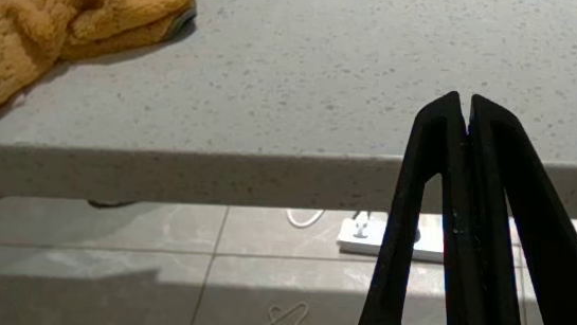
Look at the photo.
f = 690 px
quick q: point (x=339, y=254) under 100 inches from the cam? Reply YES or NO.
YES.

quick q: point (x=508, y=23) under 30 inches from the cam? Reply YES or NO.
YES.

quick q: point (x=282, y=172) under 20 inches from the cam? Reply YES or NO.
YES.

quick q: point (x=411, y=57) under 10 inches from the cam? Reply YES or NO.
NO.

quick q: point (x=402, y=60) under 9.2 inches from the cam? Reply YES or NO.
NO.

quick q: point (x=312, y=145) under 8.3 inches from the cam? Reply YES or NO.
NO.

